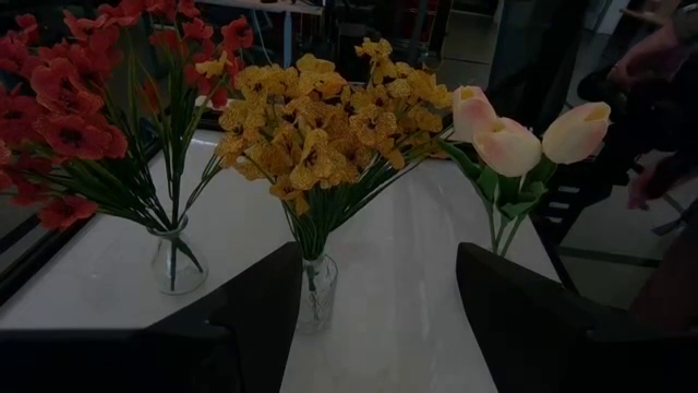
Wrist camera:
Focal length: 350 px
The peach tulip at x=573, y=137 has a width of 3.0cm.
